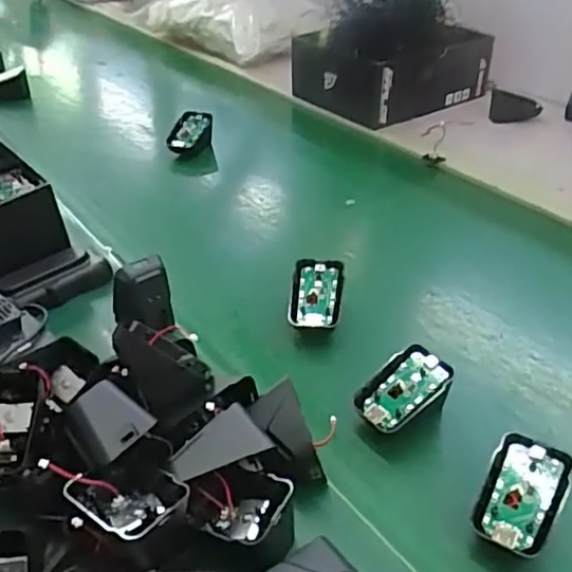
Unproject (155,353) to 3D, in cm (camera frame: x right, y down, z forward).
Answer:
(-8.7, 4.5, 43.0)

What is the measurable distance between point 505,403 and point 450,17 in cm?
75.3

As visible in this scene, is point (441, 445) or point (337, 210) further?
point (337, 210)

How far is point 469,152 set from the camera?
856mm

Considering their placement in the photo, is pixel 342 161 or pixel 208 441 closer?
pixel 208 441

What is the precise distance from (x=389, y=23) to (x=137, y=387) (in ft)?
2.338

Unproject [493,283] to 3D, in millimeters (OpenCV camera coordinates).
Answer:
(212, -2, 648)

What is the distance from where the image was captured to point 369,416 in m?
0.443

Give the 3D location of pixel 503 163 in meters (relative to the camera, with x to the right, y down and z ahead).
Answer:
(0.277, -0.156, 0.806)

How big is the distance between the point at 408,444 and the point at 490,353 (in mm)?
117

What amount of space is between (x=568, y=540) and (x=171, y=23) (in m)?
1.192

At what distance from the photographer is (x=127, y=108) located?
1343 millimetres

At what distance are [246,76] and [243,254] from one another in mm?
344

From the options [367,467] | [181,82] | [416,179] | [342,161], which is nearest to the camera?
[367,467]

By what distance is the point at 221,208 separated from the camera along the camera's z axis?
1302 mm

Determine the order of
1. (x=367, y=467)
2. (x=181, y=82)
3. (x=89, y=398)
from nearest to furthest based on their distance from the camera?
(x=89, y=398), (x=367, y=467), (x=181, y=82)

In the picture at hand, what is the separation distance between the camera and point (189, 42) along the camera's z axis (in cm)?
124.7

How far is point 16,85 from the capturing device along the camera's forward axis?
1.074 meters

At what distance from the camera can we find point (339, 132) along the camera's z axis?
91.6 cm

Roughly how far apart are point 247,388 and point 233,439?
0.056 meters

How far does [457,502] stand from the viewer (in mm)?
410

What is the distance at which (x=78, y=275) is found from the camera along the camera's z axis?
58.1 cm

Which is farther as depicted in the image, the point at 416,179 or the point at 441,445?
the point at 416,179
